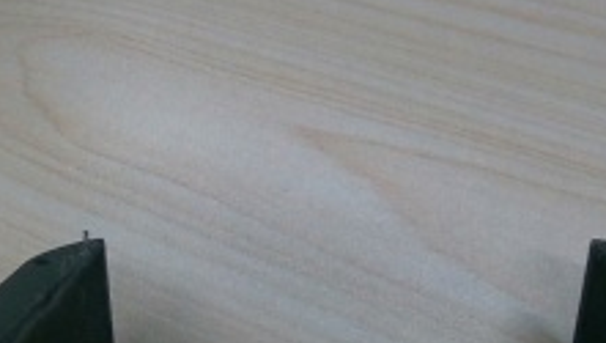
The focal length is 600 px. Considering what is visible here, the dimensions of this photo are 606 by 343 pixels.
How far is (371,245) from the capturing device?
0.369 ft

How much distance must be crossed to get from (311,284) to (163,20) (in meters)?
0.078

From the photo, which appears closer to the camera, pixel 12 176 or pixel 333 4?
pixel 12 176

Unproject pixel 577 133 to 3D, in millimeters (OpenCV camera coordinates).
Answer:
(58, -8, 128)

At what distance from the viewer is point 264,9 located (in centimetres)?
15.0

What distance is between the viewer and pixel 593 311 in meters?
0.084

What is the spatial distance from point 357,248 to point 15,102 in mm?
82

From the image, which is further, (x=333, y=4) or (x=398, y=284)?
(x=333, y=4)

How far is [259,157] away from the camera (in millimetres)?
124

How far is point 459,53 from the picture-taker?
0.142m

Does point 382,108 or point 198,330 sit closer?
point 198,330

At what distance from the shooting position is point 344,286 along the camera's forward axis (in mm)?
108

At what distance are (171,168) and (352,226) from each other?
3.9 centimetres

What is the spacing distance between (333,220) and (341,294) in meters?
0.016

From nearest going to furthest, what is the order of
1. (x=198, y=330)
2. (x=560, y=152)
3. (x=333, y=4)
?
(x=198, y=330) < (x=560, y=152) < (x=333, y=4)

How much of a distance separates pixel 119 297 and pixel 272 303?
28 millimetres

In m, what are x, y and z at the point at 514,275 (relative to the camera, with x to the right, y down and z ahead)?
(0.039, 0.019, 0.109)

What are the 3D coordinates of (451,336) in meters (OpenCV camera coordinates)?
(0.026, 0.029, 0.103)

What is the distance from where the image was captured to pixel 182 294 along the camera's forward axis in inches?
4.20

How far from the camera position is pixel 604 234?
11.4cm

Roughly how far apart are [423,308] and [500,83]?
2.28 inches

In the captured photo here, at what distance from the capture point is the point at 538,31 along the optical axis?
14.6cm

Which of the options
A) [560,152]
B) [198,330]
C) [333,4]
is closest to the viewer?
[198,330]
